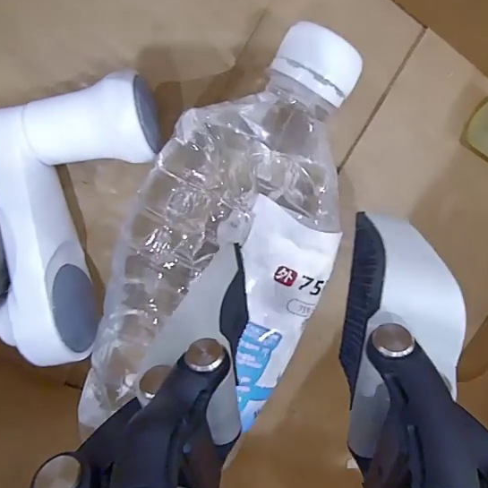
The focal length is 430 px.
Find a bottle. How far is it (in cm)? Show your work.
Location: (248, 173)
Edge pixels: (135, 199), (325, 278)
Apparent size = √((325 - 135)² + (278 - 199)²) = 206 px
True size ≈ 7.5 cm
Distance = focal length × true size / apparent size = 430 × 7.5 / 206 = 15.7 cm
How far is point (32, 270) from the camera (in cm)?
14.6
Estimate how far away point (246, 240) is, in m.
0.151
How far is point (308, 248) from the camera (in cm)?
15.4
